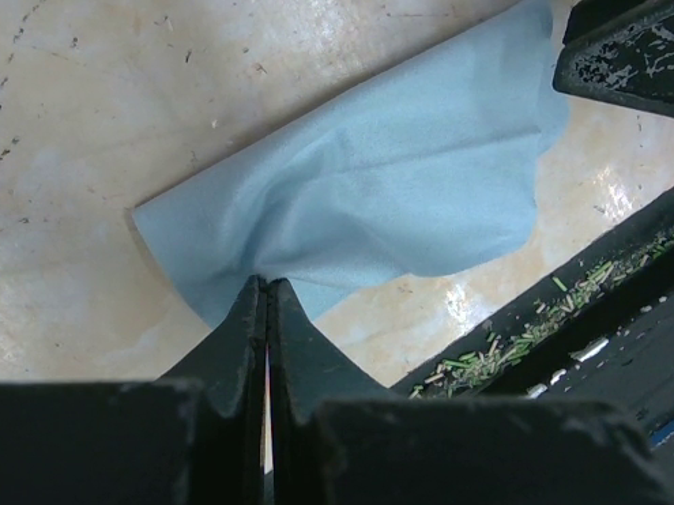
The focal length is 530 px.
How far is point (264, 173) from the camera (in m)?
0.15
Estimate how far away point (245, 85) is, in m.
0.15
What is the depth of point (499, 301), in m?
0.19
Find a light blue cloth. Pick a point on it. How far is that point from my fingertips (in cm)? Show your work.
Where the fingertips would meet: at (270, 292), depth ≈ 14.9 cm
Light blue cloth: at (406, 176), depth ≈ 16.4 cm
Ahead = object depth - fingertip depth = 16.4 - 14.9 = 1.5 cm
Right of the fingertips ≈ 4.2 cm
Down from the fingertips ≈ -3.4 cm
Total distance = sqrt(ahead^2 + right^2 + down^2) = sqrt(1.5^2 + 4.2^2 + (-3.4)^2) = 5.6 cm
